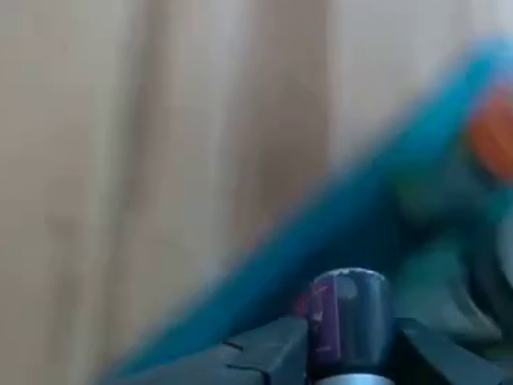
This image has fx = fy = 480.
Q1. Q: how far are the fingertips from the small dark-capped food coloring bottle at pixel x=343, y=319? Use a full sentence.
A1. From the end effector fingertips to the small dark-capped food coloring bottle at pixel x=343, y=319 it is 1.4 cm.

